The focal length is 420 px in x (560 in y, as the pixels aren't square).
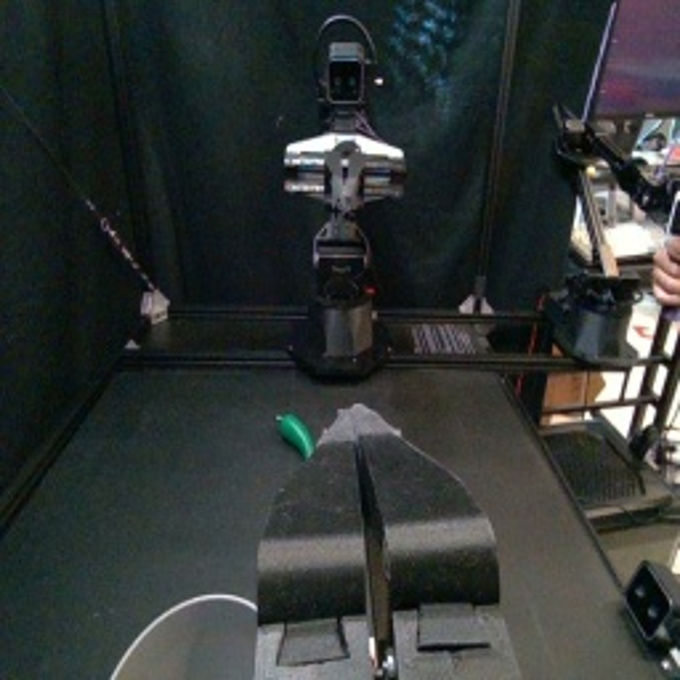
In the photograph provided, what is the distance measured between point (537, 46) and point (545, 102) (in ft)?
0.257

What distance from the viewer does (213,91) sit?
820 mm

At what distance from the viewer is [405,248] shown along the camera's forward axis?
89.8cm

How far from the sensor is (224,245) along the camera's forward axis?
91.1 cm

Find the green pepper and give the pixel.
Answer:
(293, 431)

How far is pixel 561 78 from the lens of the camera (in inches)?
31.39

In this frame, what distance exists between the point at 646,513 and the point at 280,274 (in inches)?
30.05

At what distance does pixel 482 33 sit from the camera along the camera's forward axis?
780 millimetres

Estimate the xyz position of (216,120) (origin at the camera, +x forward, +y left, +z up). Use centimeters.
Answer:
(83.6, 24.9, 33.2)

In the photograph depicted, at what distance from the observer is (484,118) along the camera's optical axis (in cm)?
81.8

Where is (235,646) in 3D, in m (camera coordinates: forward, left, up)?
(0.290, 0.074, -0.162)

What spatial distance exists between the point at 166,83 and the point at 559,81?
772 millimetres

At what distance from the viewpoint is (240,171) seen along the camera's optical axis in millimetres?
864

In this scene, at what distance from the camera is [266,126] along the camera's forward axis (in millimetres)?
837

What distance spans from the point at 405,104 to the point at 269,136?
27.6 centimetres
